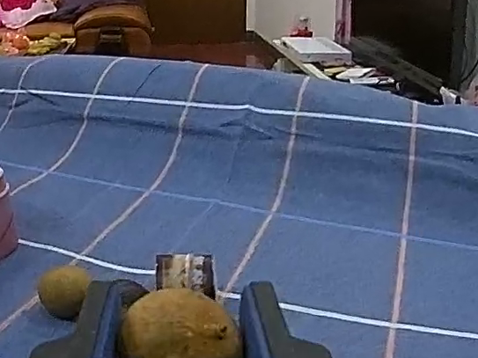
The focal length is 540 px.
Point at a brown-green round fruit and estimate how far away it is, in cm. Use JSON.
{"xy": [180, 342], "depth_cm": 10.3}
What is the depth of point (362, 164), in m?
0.37
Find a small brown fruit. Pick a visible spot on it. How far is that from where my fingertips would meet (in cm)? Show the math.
Where the fingertips would meet: at (180, 307), depth: about 12.9 cm
Small brown fruit: at (63, 291), depth: about 25.6 cm
Forward = object depth - fingertip depth = 25.6 - 12.9 = 12.7 cm
Right of the fingertips: about -5.6 cm
Down from the fingertips: about 2.9 cm
Straight-line distance = sqrt(forward^2 + right^2 + down^2) = sqrt(12.7^2 + (-5.6)^2 + 2.9^2) = 14.2 cm
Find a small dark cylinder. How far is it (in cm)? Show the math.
Position in the image: (185, 270)
Opposite edges: (155, 277), (215, 277)
Apparent span = 215 - 155 = 60 px
Real span: about 2.8 cm
Distance from the camera = focal length * real span / apparent span = 540 * 2.8 / 60 = 25.2 cm
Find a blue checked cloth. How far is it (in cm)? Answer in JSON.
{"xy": [432, 221], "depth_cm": 33.1}
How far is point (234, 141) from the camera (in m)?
0.41
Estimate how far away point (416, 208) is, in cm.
34.0
